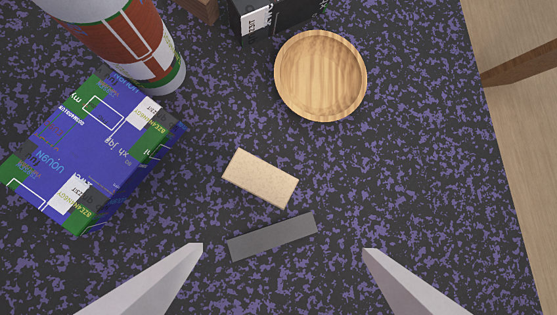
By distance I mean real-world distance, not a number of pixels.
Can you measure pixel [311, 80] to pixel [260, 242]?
148 millimetres
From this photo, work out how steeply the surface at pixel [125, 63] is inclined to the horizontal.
90 deg
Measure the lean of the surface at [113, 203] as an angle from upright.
0 deg
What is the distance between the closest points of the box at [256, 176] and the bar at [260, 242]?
17 millimetres
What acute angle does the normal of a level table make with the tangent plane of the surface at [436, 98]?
90 deg
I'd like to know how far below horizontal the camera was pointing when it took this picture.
80 deg
